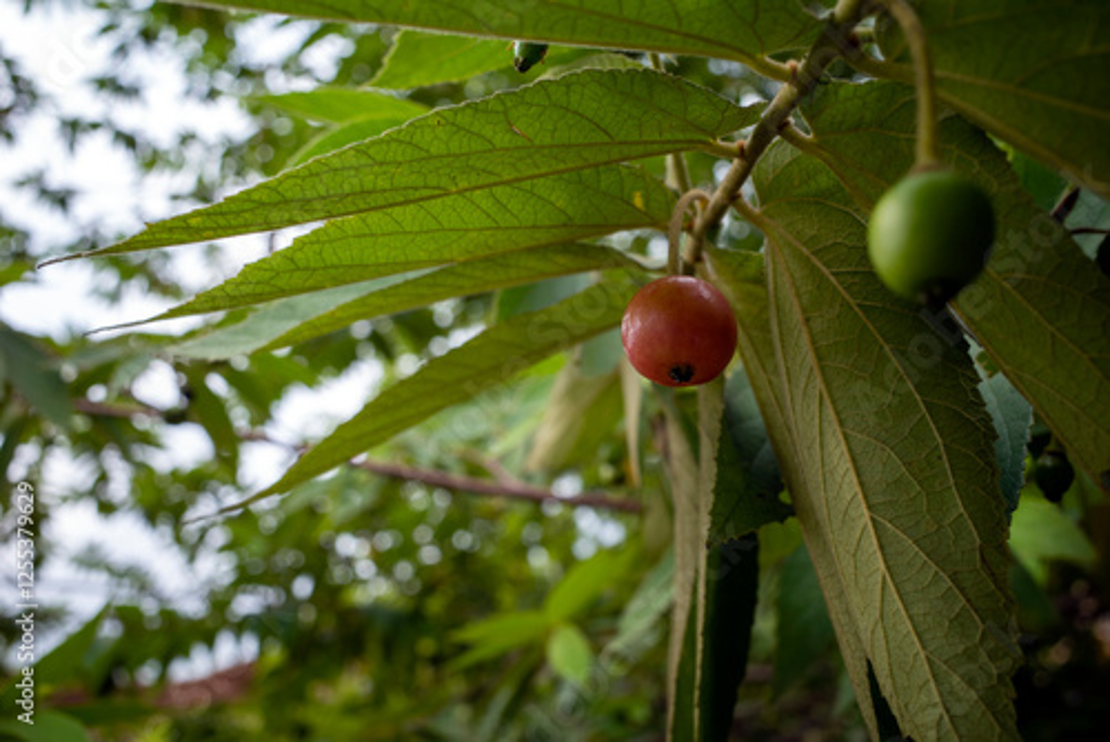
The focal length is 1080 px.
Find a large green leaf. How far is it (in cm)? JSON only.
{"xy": [471, 149], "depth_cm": 11.5}
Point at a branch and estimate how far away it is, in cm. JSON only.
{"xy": [398, 469], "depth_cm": 36.4}
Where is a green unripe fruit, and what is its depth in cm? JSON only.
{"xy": [931, 236], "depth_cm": 8.5}
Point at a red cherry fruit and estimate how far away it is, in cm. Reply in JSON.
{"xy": [680, 332], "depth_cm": 12.4}
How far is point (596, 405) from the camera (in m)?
0.260
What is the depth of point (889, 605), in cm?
12.2
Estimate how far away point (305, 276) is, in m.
0.127
